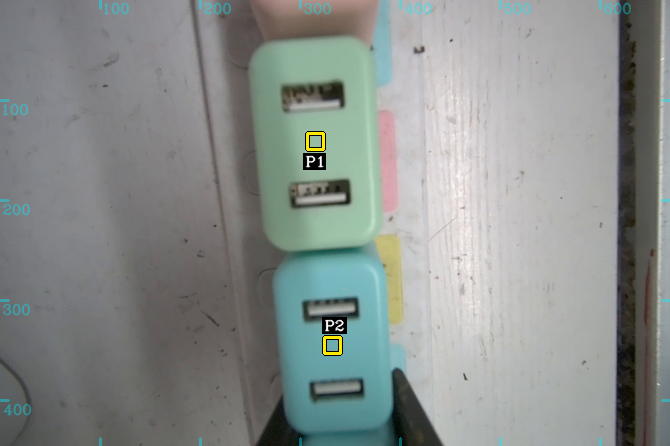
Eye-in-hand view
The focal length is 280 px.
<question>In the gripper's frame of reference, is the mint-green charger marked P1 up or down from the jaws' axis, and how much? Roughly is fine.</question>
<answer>up by 8 centimeters</answer>
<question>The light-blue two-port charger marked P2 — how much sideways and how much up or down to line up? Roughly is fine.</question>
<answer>left by 0 centimeters / up by 4 centimeters</answer>
